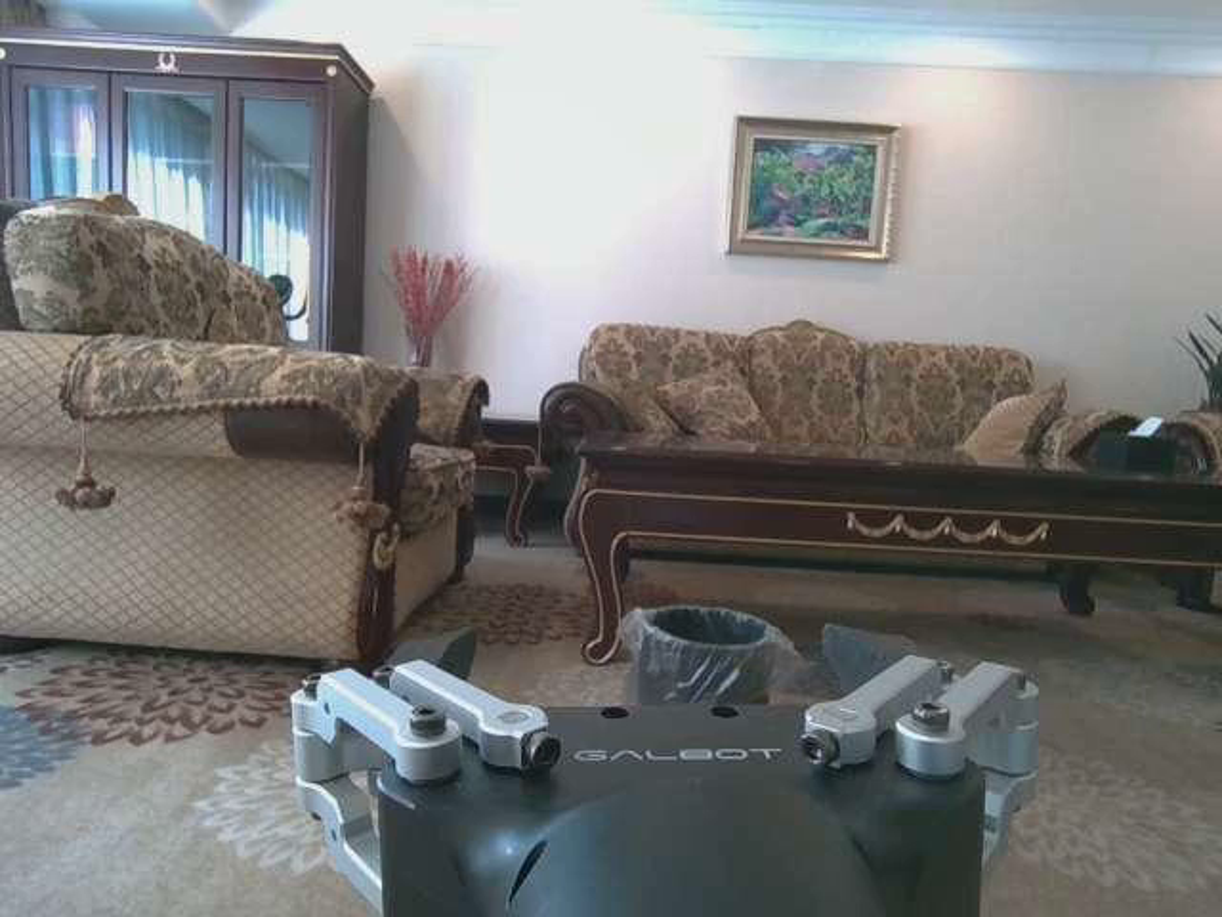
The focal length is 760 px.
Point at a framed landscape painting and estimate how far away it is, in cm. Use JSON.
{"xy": [812, 191], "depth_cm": 366.3}
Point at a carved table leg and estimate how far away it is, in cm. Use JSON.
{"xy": [1079, 581], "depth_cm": 239.7}
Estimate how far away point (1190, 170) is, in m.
3.627
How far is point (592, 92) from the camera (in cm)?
366.1
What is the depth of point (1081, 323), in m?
3.699
